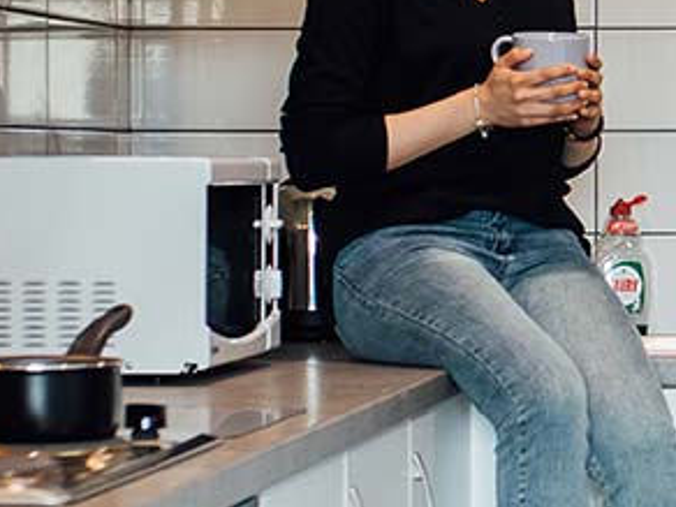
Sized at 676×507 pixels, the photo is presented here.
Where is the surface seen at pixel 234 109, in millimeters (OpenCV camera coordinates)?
(-129, -188, 3605)

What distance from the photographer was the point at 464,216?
2877 millimetres

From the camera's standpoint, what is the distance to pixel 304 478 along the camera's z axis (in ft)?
7.50

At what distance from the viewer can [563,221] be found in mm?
2974

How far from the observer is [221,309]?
2.83 meters

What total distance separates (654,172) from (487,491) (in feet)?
2.16

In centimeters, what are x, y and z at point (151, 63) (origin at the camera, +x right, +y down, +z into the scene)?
(-24, -25, 362)

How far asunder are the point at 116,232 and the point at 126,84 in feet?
2.82

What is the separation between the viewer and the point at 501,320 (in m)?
2.70

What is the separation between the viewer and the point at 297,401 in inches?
99.0

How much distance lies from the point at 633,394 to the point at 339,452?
43cm

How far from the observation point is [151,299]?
108 inches

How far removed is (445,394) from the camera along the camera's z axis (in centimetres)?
282

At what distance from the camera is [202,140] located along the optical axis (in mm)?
3638

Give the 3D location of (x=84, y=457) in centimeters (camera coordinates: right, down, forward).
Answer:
(-17, 14, 197)
